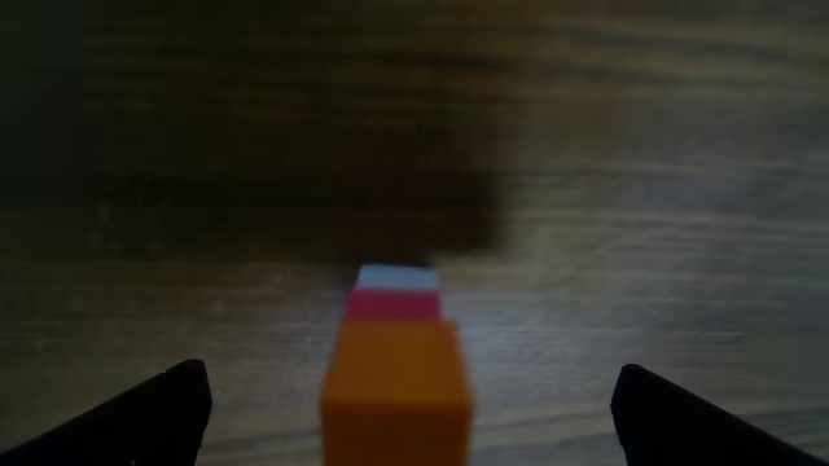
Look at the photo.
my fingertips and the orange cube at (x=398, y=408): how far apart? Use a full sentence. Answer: Measured at the fingertips, my distance to the orange cube at (x=398, y=408) is 24mm.
